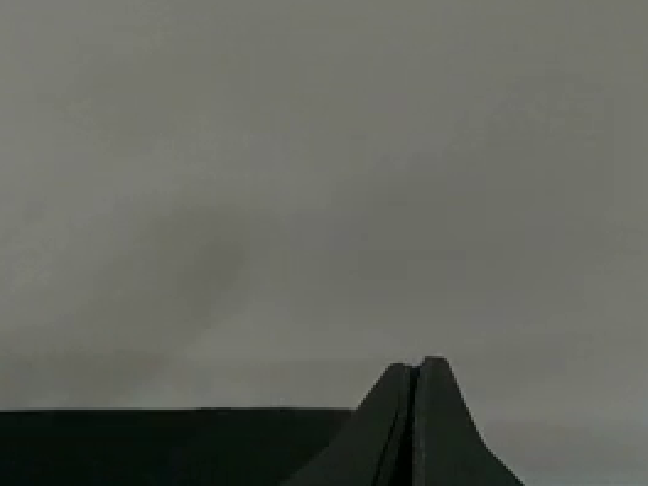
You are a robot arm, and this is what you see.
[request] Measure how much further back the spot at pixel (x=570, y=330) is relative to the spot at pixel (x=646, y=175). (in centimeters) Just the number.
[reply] 10.8
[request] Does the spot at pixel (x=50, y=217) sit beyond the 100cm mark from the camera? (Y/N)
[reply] N.
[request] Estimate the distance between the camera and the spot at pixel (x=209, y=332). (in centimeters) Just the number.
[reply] 61.7
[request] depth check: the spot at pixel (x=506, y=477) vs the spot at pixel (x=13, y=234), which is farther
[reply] spot at pixel (x=13, y=234)
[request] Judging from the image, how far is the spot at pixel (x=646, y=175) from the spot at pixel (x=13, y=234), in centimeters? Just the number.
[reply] 36.9
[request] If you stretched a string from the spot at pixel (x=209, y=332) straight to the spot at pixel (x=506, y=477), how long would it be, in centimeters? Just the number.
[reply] 52.9
